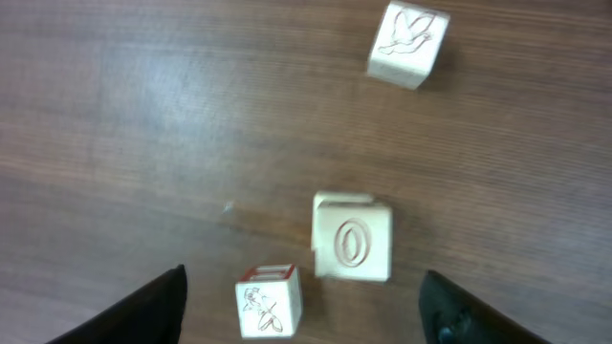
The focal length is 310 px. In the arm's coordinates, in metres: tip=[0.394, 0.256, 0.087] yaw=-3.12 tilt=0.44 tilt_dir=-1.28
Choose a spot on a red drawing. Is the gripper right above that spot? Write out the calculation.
Red drawing: at (354, 239)
Spot straight below the gripper: (314, 251)
Error right in the picture ~ 0.017 m
Error up in the picture ~ 0.006 m
Picture right, in the arm's axes = (cos(yaw), sin(yaw)) = (cos(-3.12), sin(-3.12)) = (-1.000, -0.022)
Picture up, in the arm's axes = (-sin(yaw), cos(yaw)) = (0.022, -1.000)
Move = error right * picture right + error up * picture up = 0.017 * (-1.000, -0.022) + 0.006 * (0.022, -1.000) = (-0.017, -0.006) m
Target = tip + move = (0.394, 0.256) + (-0.017, -0.006) = (0.377, 0.250) m
Distance to move = sqrt((-0.017)**2 + (-0.006)**2) = 0.018 m
Lined up (within 0.02 m)? 0.018 < 0.02, so yes
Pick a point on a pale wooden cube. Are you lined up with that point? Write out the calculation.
Pale wooden cube: at (413, 24)
Spot straight below the gripper: (314, 251)
Error right in the picture ~ 0.046 m
Error up in the picture ~ 0.107 m
Picture right, in the arm's axes = (cos(yaw), sin(yaw)) = (cos(-3.12), sin(-3.12)) = (-1.000, -0.022)
Picture up, in the arm's axes = (-sin(yaw), cos(yaw)) = (0.022, -1.000)
Move = error right * picture right + error up * picture up = 0.046 * (-1.000, -0.022) + 0.107 * (0.022, -1.000) = (-0.044, -0.108) m
Target = tip + move = (0.394, 0.256) + (-0.044, -0.108) = (0.350, 0.148) m
Distance to move = sqrt((-0.044)**2 + (-0.108)**2) = 0.117 m
Lined up (within 0.02 m)? 0.117 >= 0.02, so no
